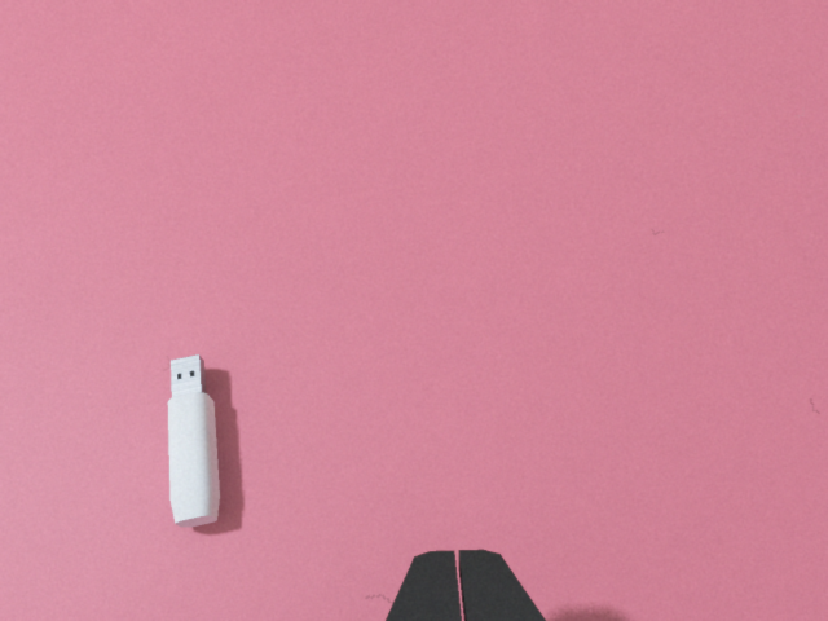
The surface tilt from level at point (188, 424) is 1°.
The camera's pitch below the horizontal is 62°.
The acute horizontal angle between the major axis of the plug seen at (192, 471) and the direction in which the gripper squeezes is 80°.
